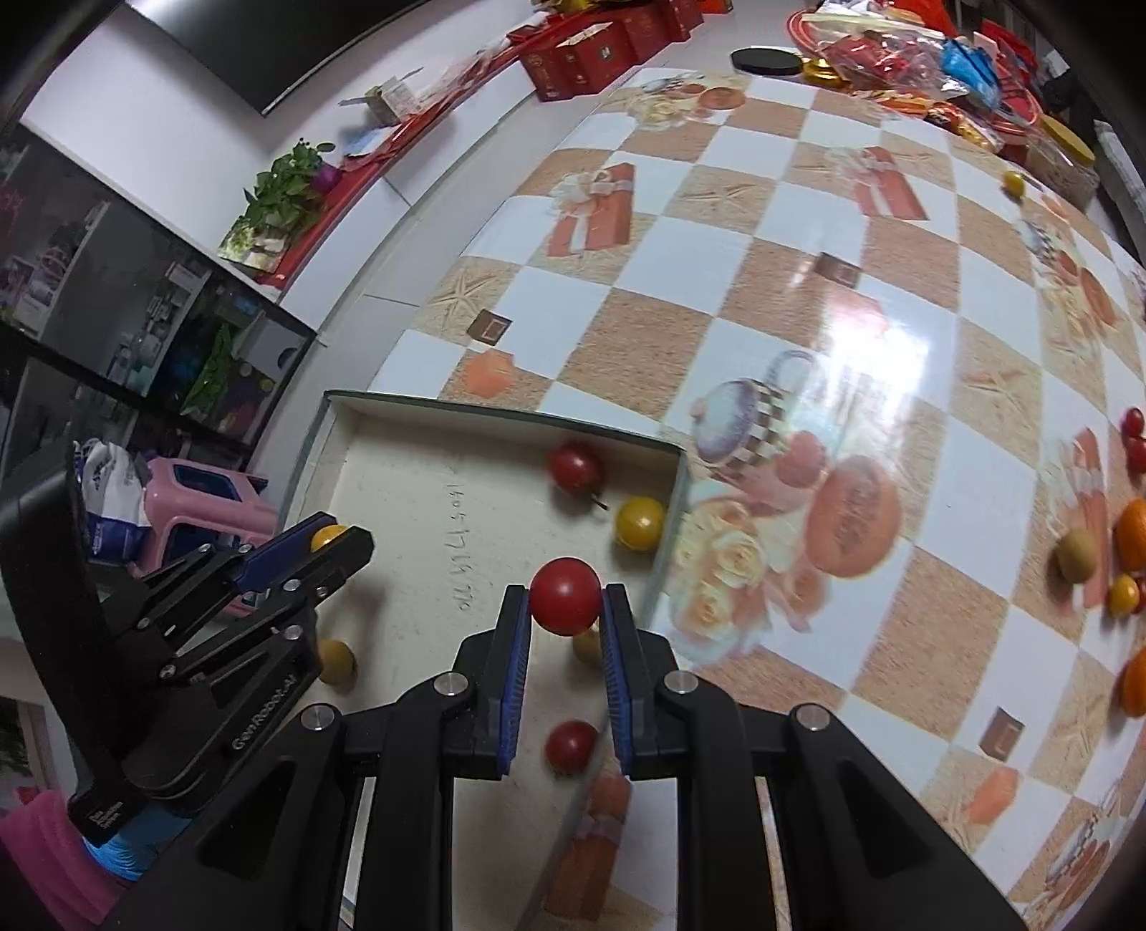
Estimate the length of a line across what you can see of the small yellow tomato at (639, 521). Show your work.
Real size ≈ 2.0 cm
Opposite edges: (635, 549), (643, 496)
Size in pixels = √((643 - 635)² + (549 - 496)²) = 54 px
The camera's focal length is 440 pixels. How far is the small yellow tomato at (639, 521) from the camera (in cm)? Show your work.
Distance from the camera = focal length × real size / size in pixels = 440 × 2.0 / 54 = 16.3 cm
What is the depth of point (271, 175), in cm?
95.3
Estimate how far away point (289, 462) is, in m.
1.190
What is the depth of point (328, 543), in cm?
16.6
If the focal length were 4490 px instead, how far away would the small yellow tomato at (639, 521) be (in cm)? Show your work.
Distance from the camera = focal length × real size / size in pixels = 4490 × 2.0 / 54 = 166.3 cm
